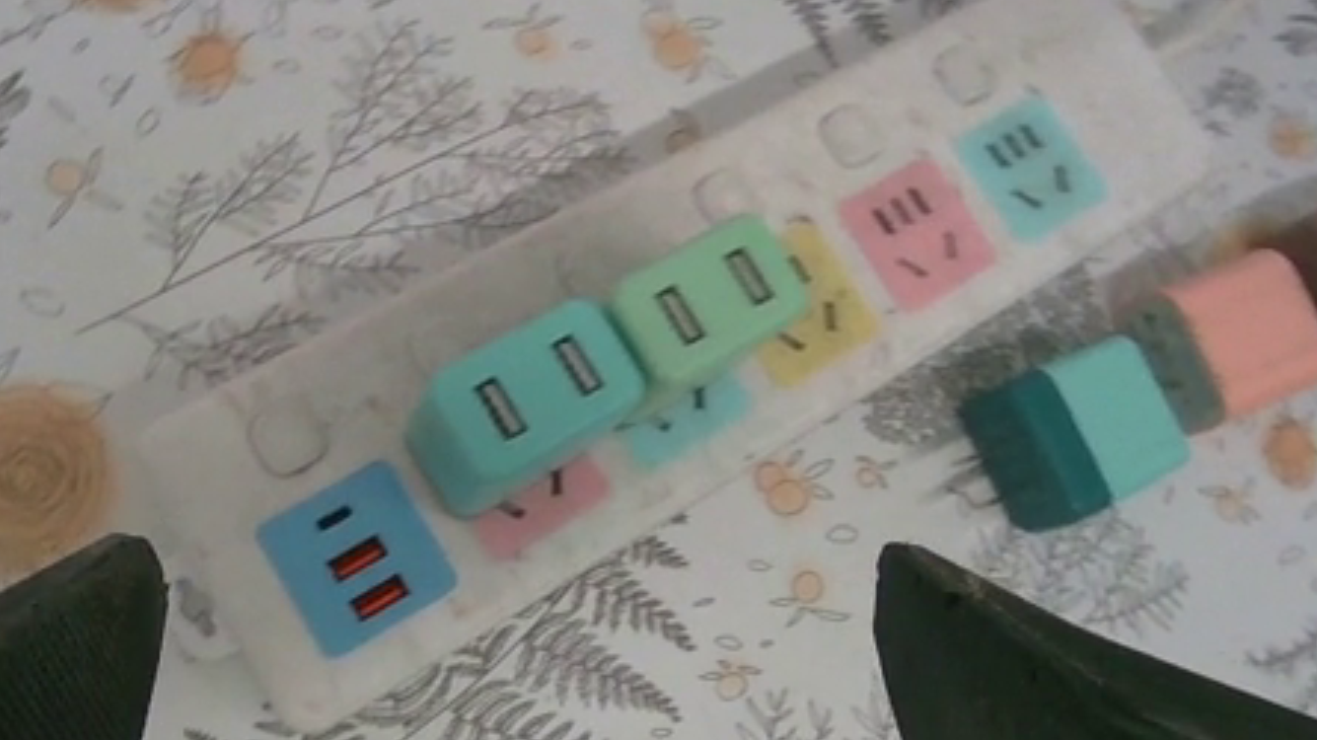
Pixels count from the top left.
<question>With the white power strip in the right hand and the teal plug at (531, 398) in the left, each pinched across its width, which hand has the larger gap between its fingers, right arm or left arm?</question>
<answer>right arm</answer>
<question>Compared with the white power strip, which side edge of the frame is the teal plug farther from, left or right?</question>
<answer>left</answer>
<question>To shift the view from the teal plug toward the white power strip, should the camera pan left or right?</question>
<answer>left</answer>
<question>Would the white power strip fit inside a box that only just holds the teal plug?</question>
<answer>no</answer>
